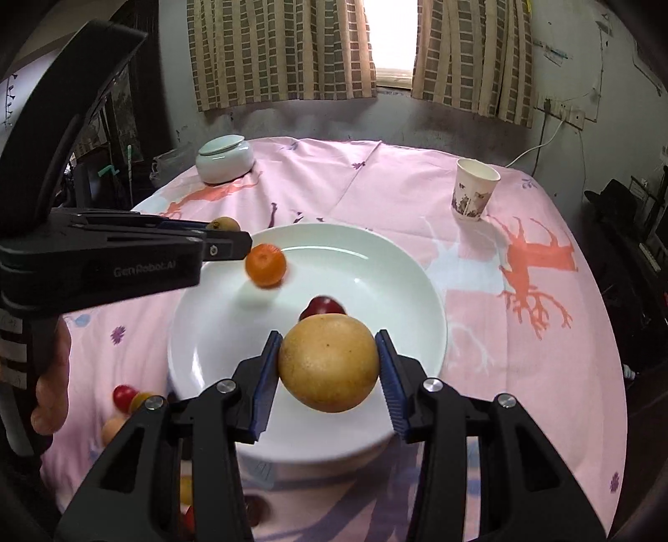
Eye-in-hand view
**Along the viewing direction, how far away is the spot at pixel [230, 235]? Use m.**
0.144

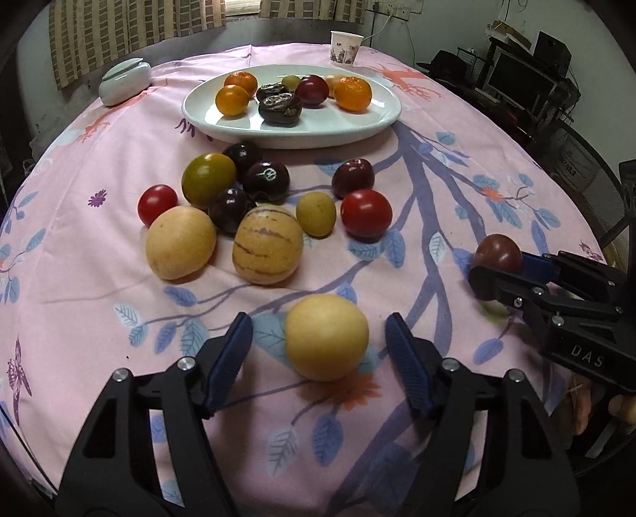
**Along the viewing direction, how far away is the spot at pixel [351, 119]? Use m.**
0.247

